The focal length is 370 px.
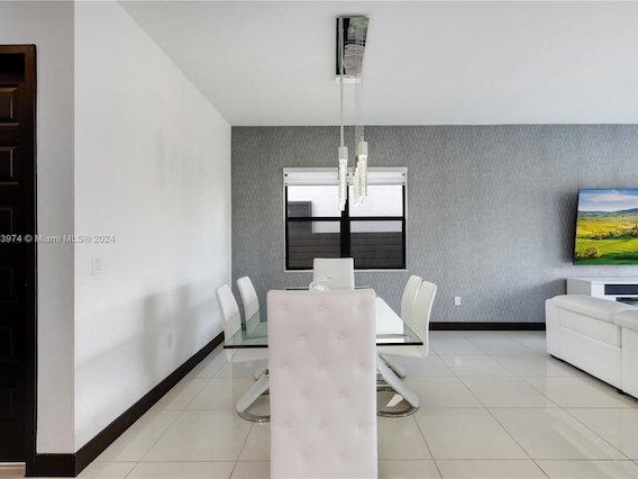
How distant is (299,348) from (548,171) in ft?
16.0

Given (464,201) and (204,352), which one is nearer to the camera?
(204,352)

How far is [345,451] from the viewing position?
1.67 m

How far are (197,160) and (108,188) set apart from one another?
1.62m

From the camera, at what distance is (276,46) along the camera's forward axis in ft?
9.80

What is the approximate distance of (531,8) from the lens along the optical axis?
247 centimetres

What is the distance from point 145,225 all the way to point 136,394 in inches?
47.3

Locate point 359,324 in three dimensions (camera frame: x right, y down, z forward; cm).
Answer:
(18, 37, 162)

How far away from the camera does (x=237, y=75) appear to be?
11.6ft

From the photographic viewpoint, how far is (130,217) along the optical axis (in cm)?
260

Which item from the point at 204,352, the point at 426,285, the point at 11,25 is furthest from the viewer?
the point at 204,352

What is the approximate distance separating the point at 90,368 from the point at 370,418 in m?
1.61

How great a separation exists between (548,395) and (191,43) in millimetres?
3986

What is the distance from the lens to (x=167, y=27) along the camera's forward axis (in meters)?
2.74

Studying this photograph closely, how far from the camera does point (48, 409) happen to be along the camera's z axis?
2.05 metres

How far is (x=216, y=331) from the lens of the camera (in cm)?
445

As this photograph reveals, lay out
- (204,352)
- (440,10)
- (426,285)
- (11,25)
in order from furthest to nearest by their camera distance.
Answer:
(204,352), (426,285), (440,10), (11,25)

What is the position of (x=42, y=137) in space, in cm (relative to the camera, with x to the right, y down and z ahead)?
(-150, -55, 207)

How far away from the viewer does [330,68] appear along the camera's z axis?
3364 mm

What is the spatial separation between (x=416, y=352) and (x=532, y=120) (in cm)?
393

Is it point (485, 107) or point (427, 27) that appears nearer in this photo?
point (427, 27)

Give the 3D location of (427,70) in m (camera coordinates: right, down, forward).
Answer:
(1.00, -1.55, 3.40)

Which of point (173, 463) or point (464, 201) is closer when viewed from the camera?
point (173, 463)
